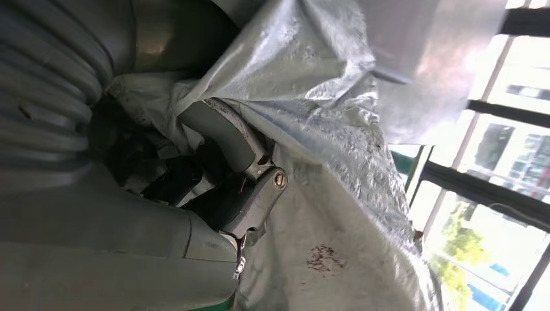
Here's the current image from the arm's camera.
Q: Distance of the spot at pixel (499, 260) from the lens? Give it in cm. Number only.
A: 136.2
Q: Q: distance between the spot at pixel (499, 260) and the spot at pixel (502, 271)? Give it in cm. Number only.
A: 5.2
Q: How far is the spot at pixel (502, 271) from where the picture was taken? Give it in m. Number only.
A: 1.353
